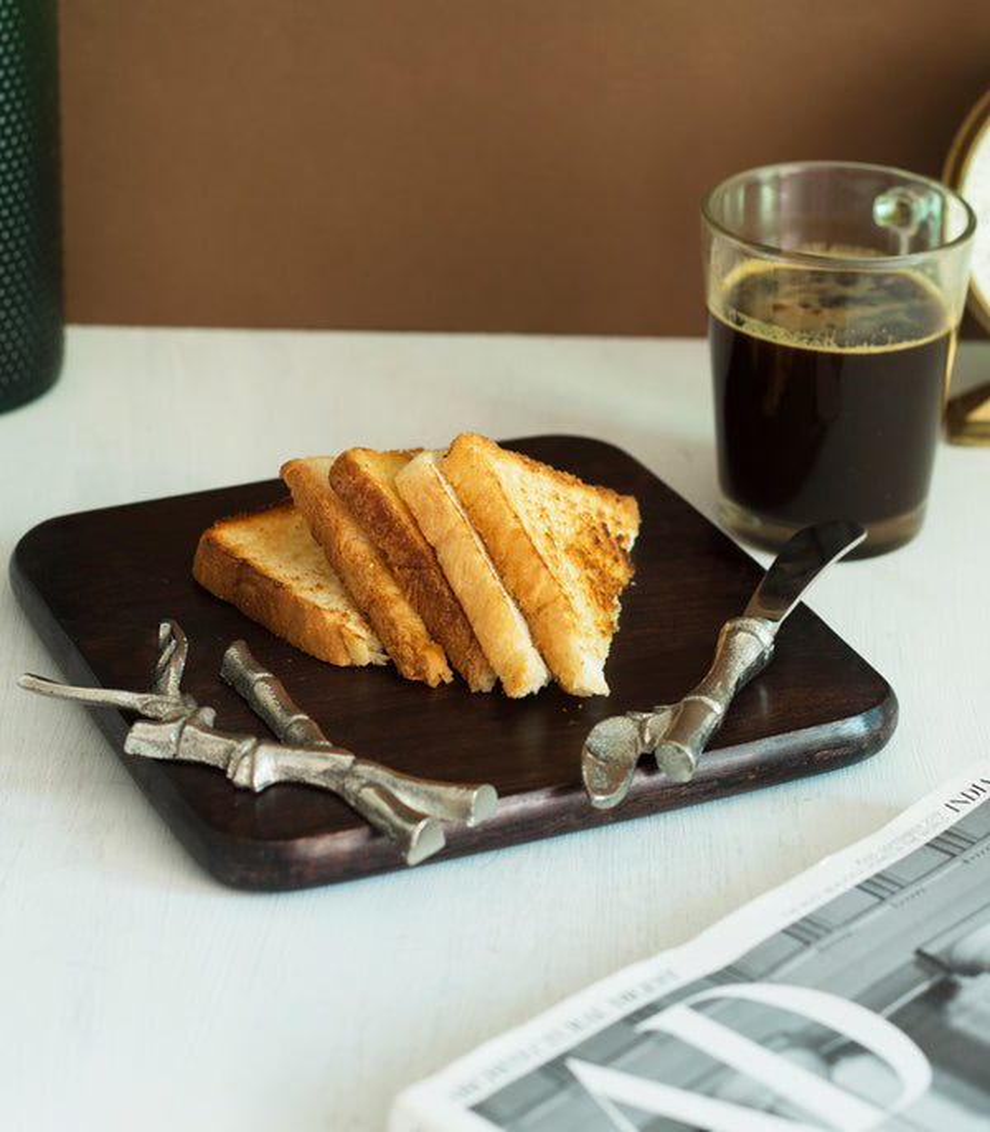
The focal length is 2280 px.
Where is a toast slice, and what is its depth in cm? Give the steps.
Position in the image: (551, 551)
Edge pixels: (469, 433), (608, 690)
Span in pixels = √((608 − 469)² + (690 − 433)²) = 292 px
Physical span ≈ 8.5 cm
Distance from the camera = focal length × physical span ÷ span in pixels = 2280 × 8.5 ÷ 292 = 66.4 cm
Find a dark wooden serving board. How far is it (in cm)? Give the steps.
Position in the image: (439, 726)
Edge pixels: (43, 674), (895, 700)
Span in pixels = √((895 − 43)² + (700 − 674)²) = 852 px
Physical span ≈ 23.5 cm
Distance from the camera = focal length × physical span ÷ span in pixels = 2280 × 23.5 ÷ 852 = 62.9 cm
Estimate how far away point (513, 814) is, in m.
0.583
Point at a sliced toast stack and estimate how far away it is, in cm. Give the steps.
Position in the image: (434, 565)
Edge pixels: (197, 548), (629, 581)
Span in pixels = √((629 − 197)² + (581 − 548)²) = 433 px
Physical span ≈ 12.5 cm
Distance from the camera = focal length × physical span ÷ span in pixels = 2280 × 12.5 ÷ 433 = 65.8 cm
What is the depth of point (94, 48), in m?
0.844
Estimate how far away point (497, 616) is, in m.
0.631
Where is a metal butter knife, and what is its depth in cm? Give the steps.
Position in the image: (720, 679)
Edge pixels: (594, 804), (852, 523)
Span in pixels = √((852 − 594)² + (804 − 523)²) = 381 px
Physical span ≈ 10.2 cm
Distance from the camera = focal length × physical span ÷ span in pixels = 2280 × 10.2 ÷ 381 = 61.0 cm
